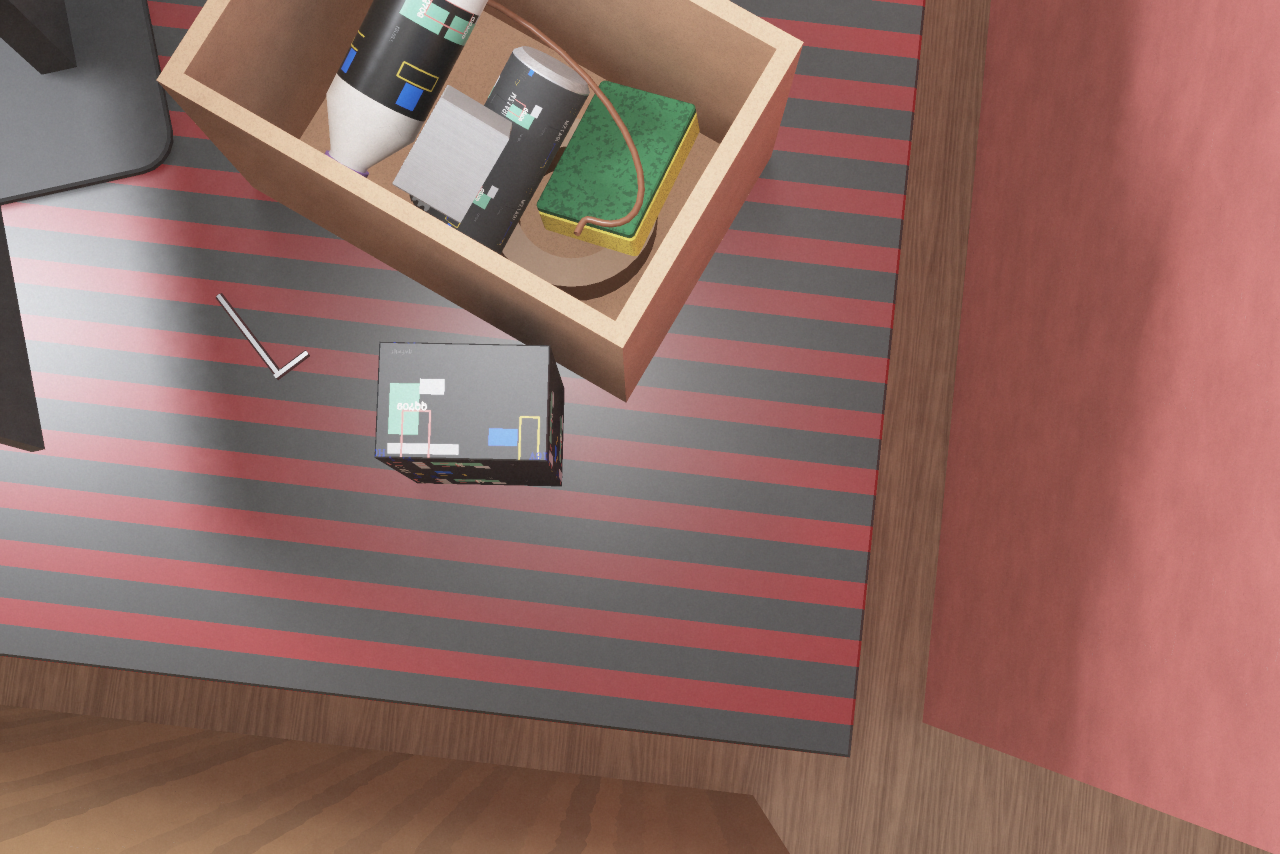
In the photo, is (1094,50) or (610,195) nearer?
(610,195)

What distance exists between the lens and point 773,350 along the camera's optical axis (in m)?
1.080

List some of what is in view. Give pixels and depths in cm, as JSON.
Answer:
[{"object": "can", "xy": [531, 146], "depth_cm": 95.6}, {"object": "box", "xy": [470, 413], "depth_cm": 89.9}]

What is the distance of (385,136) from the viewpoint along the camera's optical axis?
38.02 inches

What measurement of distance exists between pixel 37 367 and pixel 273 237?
7.21 inches

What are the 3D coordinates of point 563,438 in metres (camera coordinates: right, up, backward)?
(-0.052, -0.008, -1.073)

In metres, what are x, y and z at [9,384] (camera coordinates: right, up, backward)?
(-0.362, 0.024, -0.905)

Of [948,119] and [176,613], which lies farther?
[948,119]

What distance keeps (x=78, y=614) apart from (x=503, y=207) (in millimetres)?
402

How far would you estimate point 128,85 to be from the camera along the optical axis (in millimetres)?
1093

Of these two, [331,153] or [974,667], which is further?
[974,667]

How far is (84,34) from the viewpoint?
3.599ft

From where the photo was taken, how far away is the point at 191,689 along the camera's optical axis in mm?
1915

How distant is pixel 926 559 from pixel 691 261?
1.057 m

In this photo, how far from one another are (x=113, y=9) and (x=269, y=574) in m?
0.410

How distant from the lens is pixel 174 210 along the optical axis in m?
1.092

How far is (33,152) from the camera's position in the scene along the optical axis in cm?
108.7

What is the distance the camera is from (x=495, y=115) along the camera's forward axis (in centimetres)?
93.8
